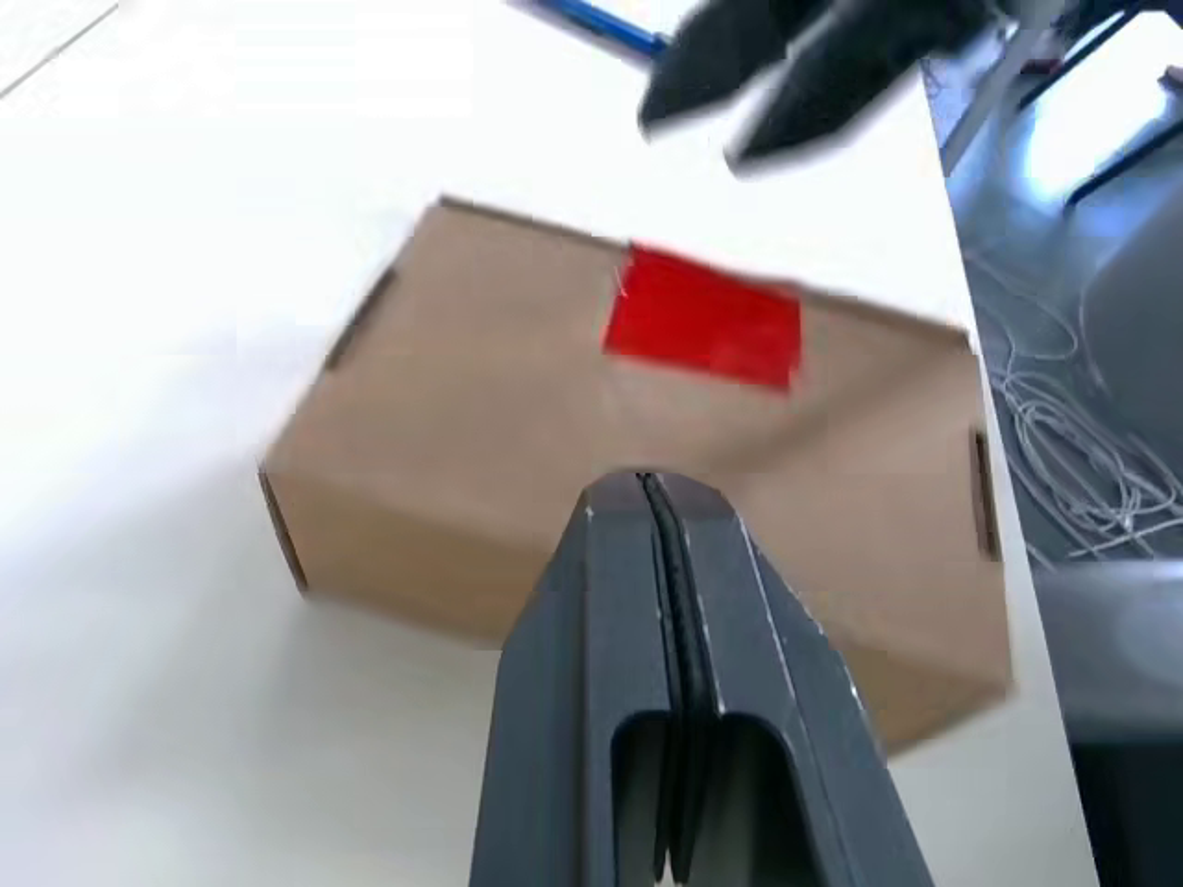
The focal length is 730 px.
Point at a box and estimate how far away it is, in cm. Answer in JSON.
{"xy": [426, 475], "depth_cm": 14.2}
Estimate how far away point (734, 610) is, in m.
0.064
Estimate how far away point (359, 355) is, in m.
0.160
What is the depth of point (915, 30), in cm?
17.0
